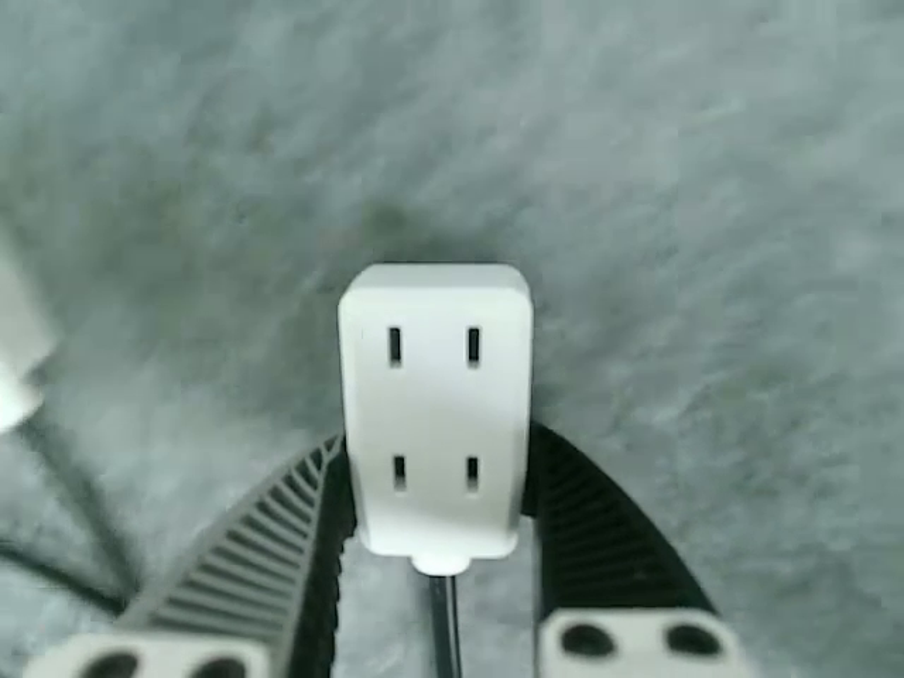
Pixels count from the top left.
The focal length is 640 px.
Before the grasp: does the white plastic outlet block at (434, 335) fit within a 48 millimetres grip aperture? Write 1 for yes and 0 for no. 1
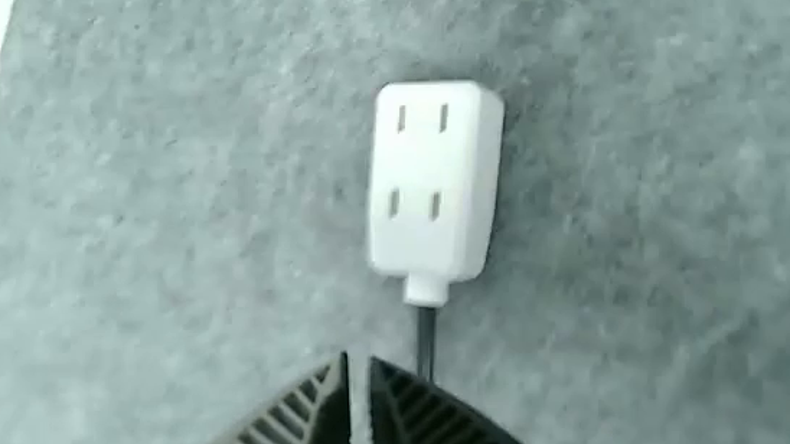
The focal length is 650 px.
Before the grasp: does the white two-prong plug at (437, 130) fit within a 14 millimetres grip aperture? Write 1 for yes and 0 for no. 0
